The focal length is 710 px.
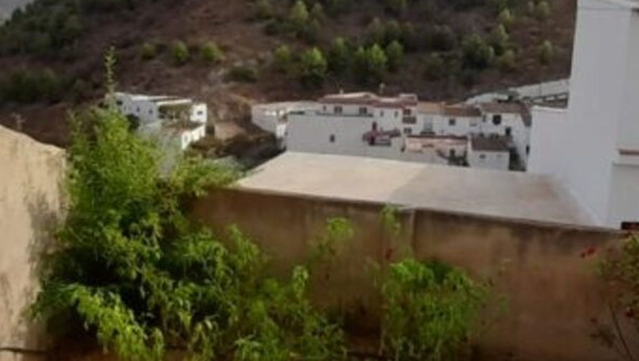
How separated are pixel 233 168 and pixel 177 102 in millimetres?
3936

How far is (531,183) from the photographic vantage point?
1050 centimetres

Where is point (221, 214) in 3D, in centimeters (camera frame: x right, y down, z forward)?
(-56, 19, 421)

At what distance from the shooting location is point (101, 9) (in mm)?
22624

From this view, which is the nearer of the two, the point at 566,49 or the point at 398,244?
the point at 398,244

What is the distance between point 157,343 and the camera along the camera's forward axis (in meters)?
3.37

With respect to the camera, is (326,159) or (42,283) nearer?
(42,283)

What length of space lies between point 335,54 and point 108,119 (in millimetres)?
18343

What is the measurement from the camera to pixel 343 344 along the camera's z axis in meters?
3.79

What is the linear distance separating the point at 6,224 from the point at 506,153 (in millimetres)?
11108

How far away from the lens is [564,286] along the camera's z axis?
374 cm

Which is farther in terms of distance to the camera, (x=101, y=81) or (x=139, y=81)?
(x=139, y=81)

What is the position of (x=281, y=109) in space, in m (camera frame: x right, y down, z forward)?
(-0.85, -1.66, 16.65)

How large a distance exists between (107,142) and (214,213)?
0.74 meters

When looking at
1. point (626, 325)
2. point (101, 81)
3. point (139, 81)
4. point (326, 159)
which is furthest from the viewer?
point (139, 81)

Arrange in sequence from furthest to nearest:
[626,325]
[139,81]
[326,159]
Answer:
[139,81], [326,159], [626,325]

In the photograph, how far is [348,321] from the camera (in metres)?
4.09

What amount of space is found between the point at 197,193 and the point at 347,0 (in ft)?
68.0

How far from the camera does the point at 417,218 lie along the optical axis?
392 centimetres

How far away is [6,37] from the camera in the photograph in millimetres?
16031

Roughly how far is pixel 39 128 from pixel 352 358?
365cm

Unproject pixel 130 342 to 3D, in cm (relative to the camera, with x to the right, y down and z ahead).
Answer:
(-84, 73, 334)

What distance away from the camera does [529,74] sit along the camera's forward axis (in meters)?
20.4
